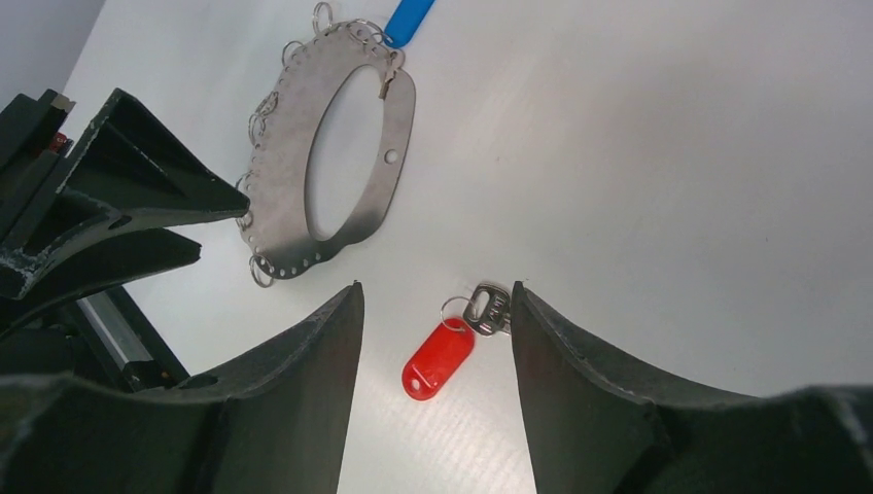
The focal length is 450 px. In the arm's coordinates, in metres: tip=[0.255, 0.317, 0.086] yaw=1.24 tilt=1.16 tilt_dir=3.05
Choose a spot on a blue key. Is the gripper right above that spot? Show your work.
Blue key: at (398, 36)
Going straight down, the gripper lands at: (511, 311)
Offset right in the picture ≈ -0.064 m
Offset up in the picture ≈ 0.171 m
Picture right, in the arm's axes = (cos(yaw), sin(yaw)) = (cos(1.24), sin(1.24)) = (0.325, 0.946)
Picture up, in the arm's axes = (-sin(yaw), cos(yaw)) = (-0.946, 0.325)
Move = offset right · picture right + offset up · picture up = -0.064 · (0.325, 0.946) + 0.171 · (-0.946, 0.325) = (-0.183, -0.005) m
Target = tip + move = (0.255, 0.317) + (-0.183, -0.005) = (0.072, 0.312) m
Distance to move = √((-0.183)² + (-0.005)²) = 0.183 m
Lined up (within 0.02 m)? 0.183 ≥ 0.02, so no
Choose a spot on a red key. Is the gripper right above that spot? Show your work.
Red key: at (441, 355)
Going straight down, the gripper lands at: (511, 311)
Offset right in the picture ≈ -0.036 m
Offset up in the picture ≈ -0.021 m
Picture right, in the arm's axes = (cos(yaw), sin(yaw)) = (cos(1.24), sin(1.24)) = (0.325, 0.946)
Picture up, in the arm's axes = (-sin(yaw), cos(yaw)) = (-0.946, 0.325)
Move = offset right · picture right + offset up · picture up = -0.036 · (0.325, 0.946) + (-0.021) · (-0.946, 0.325) = (0.008, -0.041) m
Target = tip + move = (0.255, 0.317) + (0.008, -0.041) = (0.263, 0.276) m
Distance to move = √(0.008² + (-0.041)²) = 0.042 m
Lined up (within 0.02 m)? 0.042 ≥ 0.02, so no
